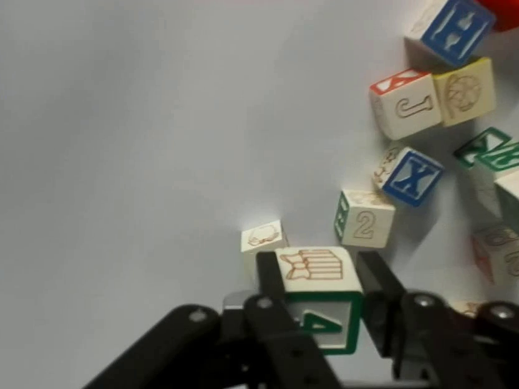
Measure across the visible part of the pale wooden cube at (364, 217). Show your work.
Physical size ≈ 3.7 cm
Endpoints: (336, 214), (392, 221)
Apparent size = √((392 − 336)² + (221 − 214)²) = 56 px
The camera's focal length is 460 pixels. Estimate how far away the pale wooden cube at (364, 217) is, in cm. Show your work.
Depth = focal length × physical size / apparent size = 460 × 3.7 / 56 = 30.4 cm
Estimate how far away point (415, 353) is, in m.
0.110
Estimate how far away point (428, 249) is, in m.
0.342
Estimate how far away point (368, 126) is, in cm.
30.0
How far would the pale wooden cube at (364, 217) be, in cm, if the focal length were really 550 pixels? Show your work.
Depth = focal length × physical size / apparent size = 550 × 3.7 / 56 = 36.3 cm
